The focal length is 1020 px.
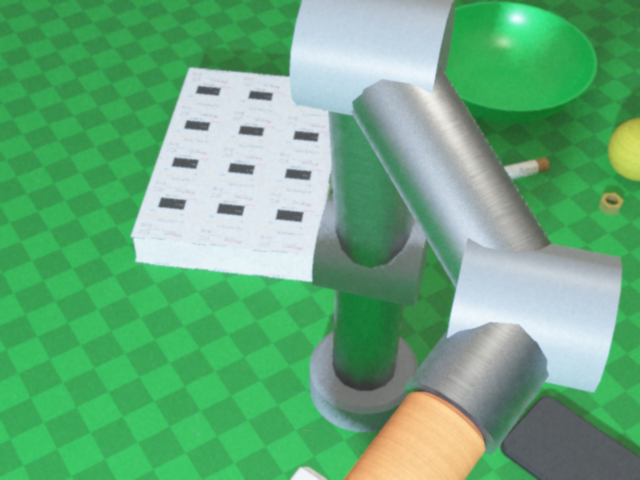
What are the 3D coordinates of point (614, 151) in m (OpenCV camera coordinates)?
(0.291, -0.087, 1.003)

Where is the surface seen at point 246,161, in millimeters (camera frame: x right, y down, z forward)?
(-71, -76, 987)

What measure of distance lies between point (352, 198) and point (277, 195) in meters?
0.341

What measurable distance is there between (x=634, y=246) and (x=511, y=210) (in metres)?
0.518

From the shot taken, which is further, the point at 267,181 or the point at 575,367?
the point at 267,181

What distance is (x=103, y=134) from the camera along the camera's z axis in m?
1.062

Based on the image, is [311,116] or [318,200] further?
[311,116]

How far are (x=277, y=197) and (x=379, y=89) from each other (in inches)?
17.84

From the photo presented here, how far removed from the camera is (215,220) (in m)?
0.933

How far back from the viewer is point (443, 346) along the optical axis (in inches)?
18.82

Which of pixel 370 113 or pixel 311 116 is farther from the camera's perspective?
pixel 311 116

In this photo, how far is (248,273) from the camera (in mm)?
935

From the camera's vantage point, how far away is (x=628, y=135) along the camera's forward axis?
0.992 meters

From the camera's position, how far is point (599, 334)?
465 mm

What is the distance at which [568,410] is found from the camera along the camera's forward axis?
831mm

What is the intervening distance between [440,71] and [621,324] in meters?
0.466

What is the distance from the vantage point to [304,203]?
0.949 m
